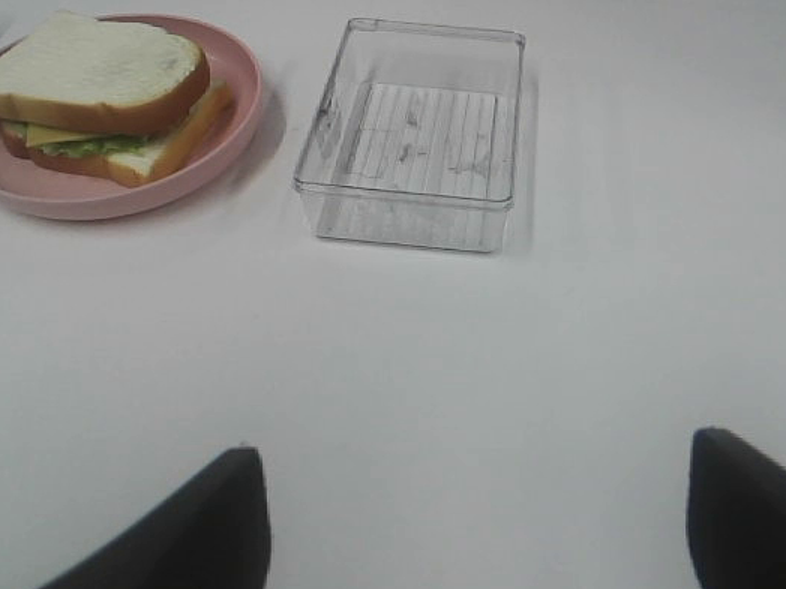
jaw tip to the sandwich at 107,92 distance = 444 mm
